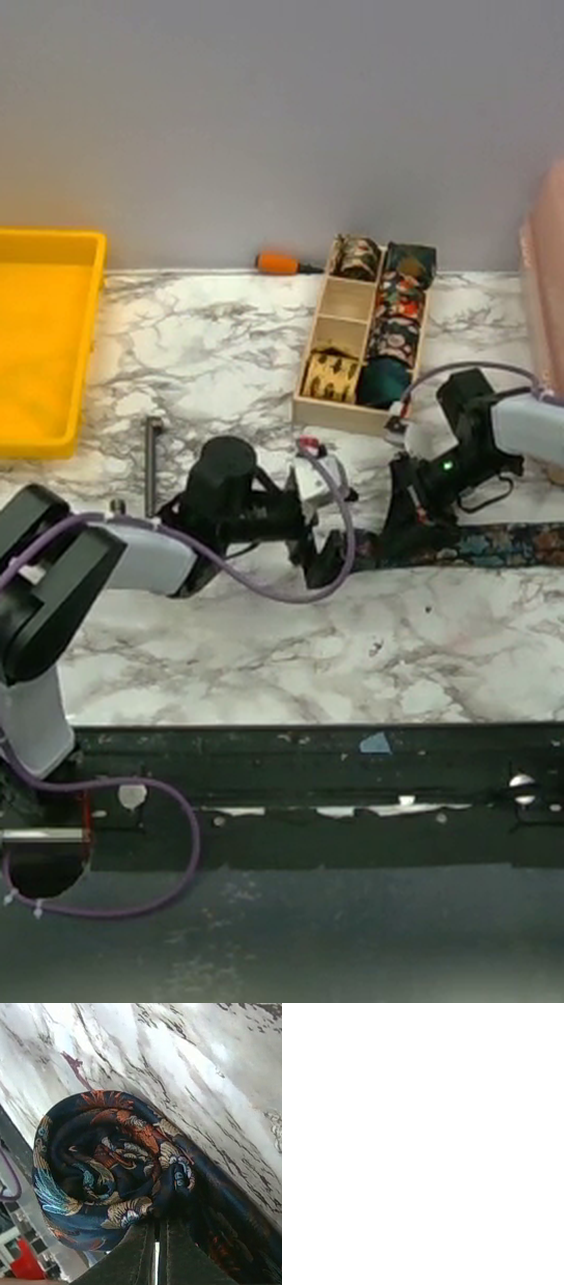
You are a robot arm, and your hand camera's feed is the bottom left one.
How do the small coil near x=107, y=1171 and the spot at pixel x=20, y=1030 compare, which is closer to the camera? the small coil near x=107, y=1171
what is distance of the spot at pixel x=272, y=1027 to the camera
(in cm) about 7.6 centimeters
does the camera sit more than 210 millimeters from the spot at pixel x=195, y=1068 no
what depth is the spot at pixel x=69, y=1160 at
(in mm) about 134 millimeters
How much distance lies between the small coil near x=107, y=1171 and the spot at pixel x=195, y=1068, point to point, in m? about 0.046 meters
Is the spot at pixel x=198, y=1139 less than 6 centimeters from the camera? no
